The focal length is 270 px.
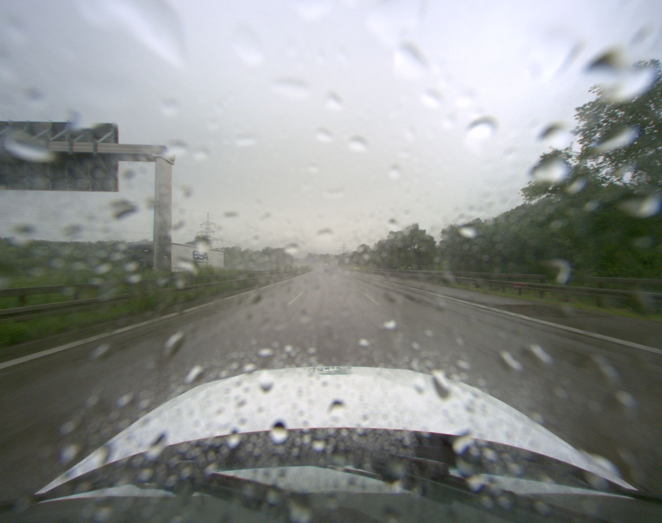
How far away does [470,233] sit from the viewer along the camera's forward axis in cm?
5788

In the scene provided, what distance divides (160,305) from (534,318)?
41.2 feet

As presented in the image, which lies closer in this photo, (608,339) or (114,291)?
(608,339)

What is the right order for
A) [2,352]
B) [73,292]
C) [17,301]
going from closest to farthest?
[2,352] < [17,301] < [73,292]

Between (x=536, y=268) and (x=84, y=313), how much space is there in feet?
282

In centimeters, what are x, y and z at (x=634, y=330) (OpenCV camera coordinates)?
(732, 165, 656)

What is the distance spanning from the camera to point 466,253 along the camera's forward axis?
58.6 m

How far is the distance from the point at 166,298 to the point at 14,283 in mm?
4075

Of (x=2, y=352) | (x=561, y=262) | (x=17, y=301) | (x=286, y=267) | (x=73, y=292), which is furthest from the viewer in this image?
(x=561, y=262)

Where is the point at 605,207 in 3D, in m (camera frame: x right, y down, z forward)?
(22.95, -4.44, 22.84)

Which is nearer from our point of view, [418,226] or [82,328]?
[82,328]

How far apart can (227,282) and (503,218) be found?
6554 centimetres

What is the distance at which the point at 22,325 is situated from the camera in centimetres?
550

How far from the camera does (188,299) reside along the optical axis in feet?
39.1

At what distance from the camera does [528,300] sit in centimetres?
1210

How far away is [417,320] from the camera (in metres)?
7.65

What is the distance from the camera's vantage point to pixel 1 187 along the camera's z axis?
14.7 meters

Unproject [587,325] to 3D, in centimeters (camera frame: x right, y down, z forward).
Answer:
(673, 165, 710)

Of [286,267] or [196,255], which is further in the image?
[286,267]

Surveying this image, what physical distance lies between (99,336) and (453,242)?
64039 mm

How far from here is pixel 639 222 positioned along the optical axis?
845 inches

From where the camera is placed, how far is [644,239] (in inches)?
828

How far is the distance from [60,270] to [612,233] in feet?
107
